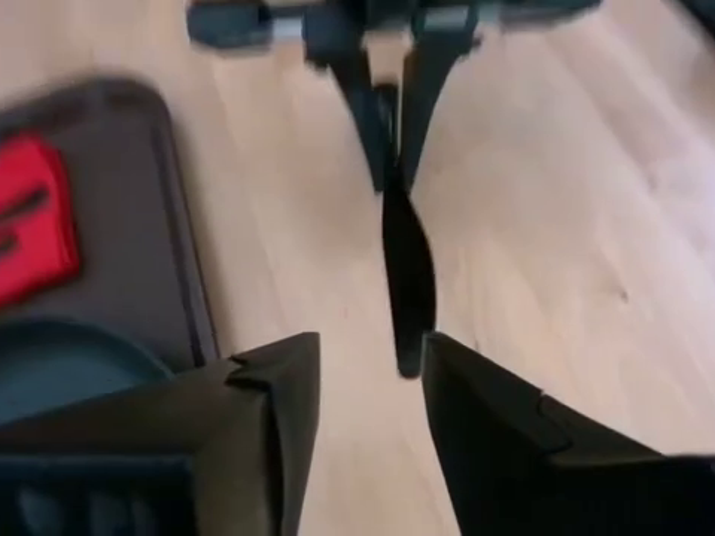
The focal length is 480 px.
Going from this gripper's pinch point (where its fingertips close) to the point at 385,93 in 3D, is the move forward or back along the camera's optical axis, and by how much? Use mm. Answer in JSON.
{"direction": "forward", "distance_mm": 133}

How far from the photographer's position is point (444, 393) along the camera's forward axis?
3.69 inches

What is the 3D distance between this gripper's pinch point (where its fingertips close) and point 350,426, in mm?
169

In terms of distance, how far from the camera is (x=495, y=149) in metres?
0.32

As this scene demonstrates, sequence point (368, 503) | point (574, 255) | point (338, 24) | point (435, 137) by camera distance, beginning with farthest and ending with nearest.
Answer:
point (435, 137), point (574, 255), point (368, 503), point (338, 24)

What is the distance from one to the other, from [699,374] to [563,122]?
0.17 meters

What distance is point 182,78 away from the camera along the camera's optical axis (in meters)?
0.36

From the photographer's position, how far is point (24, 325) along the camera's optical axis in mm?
271

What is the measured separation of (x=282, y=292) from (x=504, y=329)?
5.21 inches

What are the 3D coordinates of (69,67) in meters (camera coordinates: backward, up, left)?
(-0.380, 0.164, 0.236)

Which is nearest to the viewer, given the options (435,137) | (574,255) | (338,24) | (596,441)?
(596,441)

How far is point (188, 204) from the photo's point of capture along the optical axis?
32.4 centimetres

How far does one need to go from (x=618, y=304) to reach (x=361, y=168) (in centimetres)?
17.4

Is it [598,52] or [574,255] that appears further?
[598,52]

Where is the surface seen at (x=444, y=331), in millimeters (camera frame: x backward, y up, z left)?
(-280, -36, -50)

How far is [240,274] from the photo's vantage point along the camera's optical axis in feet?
0.99

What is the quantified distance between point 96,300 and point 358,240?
0.570 feet

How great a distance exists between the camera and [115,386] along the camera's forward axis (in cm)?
27.1

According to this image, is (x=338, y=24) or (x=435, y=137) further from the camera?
(x=435, y=137)

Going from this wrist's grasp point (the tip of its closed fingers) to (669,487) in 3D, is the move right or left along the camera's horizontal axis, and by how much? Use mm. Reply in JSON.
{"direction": "right", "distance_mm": 22}

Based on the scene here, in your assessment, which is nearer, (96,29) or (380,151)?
(380,151)

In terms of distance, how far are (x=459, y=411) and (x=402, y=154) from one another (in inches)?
7.36

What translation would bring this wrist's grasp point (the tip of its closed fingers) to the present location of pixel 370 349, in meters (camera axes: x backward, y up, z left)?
(-0.170, -0.027, -0.003)

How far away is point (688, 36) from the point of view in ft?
1.09

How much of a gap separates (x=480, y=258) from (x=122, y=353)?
0.714 feet

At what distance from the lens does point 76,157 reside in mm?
344

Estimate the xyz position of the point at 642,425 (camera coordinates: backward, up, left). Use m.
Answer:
(-0.254, -0.081, -0.146)
